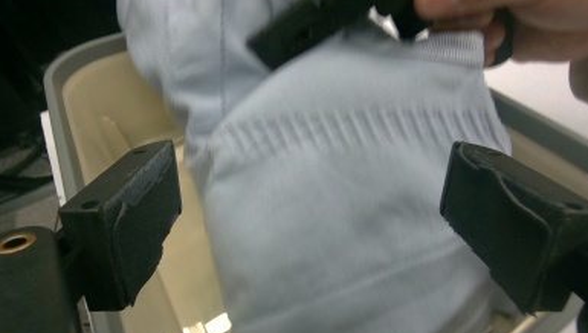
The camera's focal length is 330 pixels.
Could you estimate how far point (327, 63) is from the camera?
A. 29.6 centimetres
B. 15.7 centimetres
B.
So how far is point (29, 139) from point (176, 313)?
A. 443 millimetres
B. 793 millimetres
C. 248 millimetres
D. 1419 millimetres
D.
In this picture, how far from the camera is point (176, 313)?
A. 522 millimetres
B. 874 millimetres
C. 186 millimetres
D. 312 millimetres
C.
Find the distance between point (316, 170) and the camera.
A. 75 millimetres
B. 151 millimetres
B.
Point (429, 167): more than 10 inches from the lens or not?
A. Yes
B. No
B.
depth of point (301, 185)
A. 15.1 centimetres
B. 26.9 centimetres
A.
